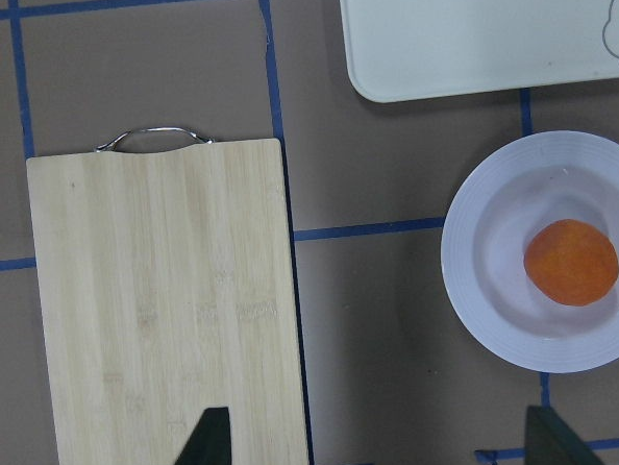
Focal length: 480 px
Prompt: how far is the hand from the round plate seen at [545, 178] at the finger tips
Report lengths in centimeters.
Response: 36.5 cm

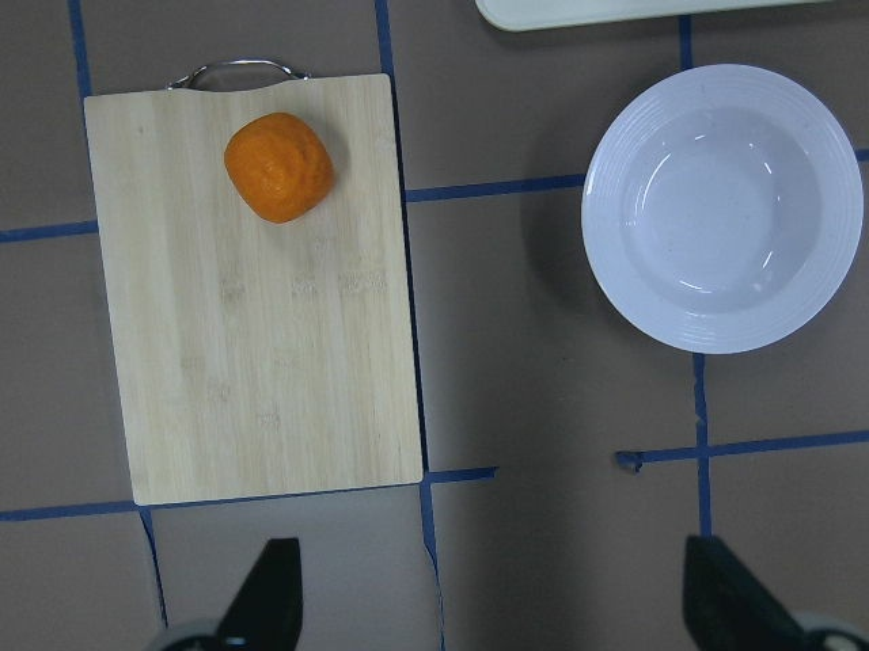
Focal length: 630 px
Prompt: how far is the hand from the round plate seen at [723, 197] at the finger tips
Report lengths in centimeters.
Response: 44.7 cm

